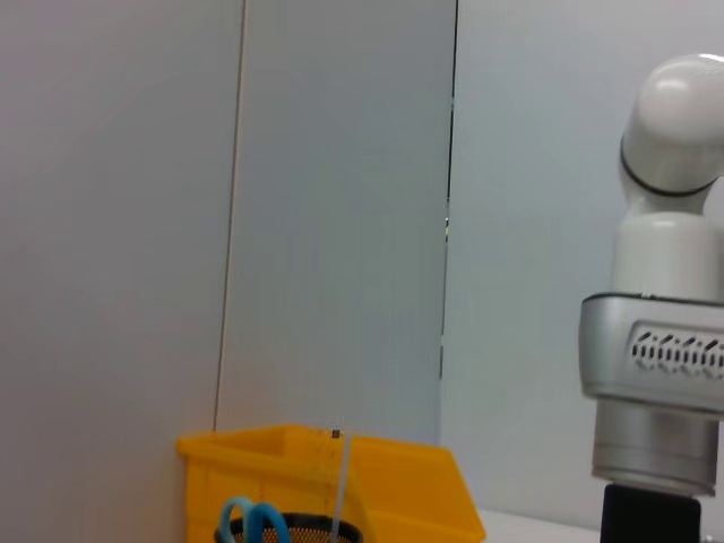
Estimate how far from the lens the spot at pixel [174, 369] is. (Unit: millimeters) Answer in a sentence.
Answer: From the lens, the spot at pixel [174, 369] is about 570 mm away.
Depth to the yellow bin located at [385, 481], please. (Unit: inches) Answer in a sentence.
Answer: The yellow bin located at [385, 481] appears at a camera distance of 23.6 in.
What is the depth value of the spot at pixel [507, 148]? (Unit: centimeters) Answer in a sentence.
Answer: In camera coordinates, the spot at pixel [507, 148] has a depth of 92.2 cm.
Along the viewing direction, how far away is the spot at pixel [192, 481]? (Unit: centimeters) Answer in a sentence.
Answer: The spot at pixel [192, 481] has a depth from the camera of 56.5 cm.
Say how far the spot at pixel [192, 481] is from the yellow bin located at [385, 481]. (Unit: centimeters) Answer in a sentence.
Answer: Taking depth into account, the spot at pixel [192, 481] and the yellow bin located at [385, 481] are 16.3 cm apart.
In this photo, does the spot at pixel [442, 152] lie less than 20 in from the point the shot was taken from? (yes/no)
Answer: no
